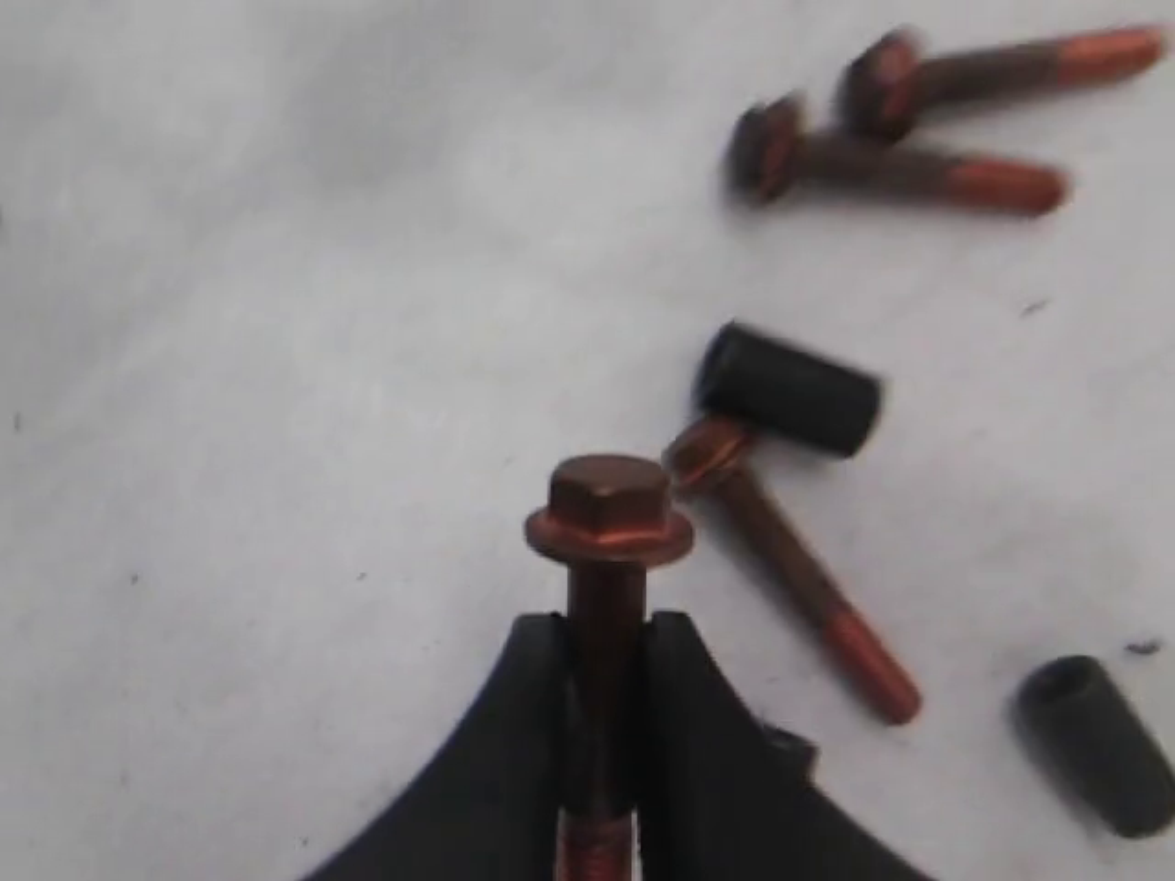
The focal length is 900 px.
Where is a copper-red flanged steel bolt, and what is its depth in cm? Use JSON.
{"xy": [773, 155], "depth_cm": 19.3}
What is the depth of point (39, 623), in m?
0.172
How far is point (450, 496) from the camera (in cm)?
18.6
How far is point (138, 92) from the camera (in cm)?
18.0
